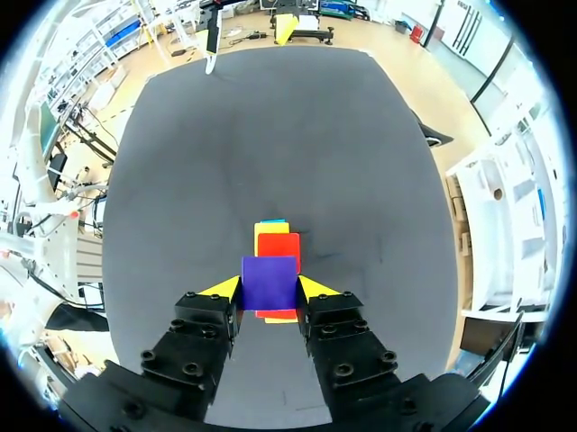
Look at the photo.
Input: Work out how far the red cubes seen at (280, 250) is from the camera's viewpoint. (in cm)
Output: Looks like 14.2 centimeters.
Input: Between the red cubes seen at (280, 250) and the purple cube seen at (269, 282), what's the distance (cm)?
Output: Estimated: 3.3 centimeters.
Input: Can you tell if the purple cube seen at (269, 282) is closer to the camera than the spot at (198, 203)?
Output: Yes
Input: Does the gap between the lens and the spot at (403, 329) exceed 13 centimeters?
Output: Yes
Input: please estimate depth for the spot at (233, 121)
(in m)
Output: It's about 0.311 meters away.
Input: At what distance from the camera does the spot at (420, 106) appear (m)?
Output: It's roughly 1.299 meters from the lens.
